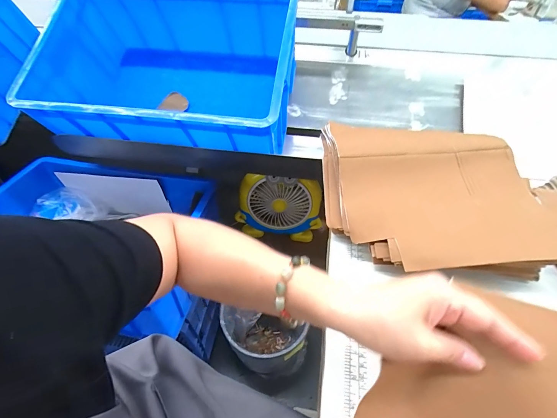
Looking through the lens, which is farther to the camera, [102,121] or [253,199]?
[253,199]

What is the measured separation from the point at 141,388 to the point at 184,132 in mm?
422

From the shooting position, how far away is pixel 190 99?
79.4cm

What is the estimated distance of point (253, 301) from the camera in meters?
0.286

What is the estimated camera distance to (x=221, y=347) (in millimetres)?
983

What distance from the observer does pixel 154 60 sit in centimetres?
81.1

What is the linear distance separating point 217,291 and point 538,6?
1923mm

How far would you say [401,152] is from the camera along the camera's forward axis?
432 millimetres

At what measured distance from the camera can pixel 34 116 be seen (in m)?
0.573

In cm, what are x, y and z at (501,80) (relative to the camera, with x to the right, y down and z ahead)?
(66.7, -38.5, 86.0)

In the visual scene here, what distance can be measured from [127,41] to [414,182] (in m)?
0.830

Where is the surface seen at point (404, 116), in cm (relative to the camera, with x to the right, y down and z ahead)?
(31.3, -22.9, 71.2)

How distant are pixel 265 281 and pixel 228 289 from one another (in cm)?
4.8

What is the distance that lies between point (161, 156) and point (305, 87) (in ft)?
1.359

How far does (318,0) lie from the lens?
1456mm

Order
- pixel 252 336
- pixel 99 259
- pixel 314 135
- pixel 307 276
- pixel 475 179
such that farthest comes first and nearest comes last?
1. pixel 252 336
2. pixel 314 135
3. pixel 475 179
4. pixel 307 276
5. pixel 99 259

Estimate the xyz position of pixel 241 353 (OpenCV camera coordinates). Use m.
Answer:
(-0.098, 0.382, 0.759)

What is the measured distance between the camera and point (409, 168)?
418mm

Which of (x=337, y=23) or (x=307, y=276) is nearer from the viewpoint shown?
(x=307, y=276)

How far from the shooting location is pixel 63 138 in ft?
2.083

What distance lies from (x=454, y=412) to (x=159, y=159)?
67.6 cm

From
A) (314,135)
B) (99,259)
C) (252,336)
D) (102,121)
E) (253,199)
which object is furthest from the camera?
(252,336)
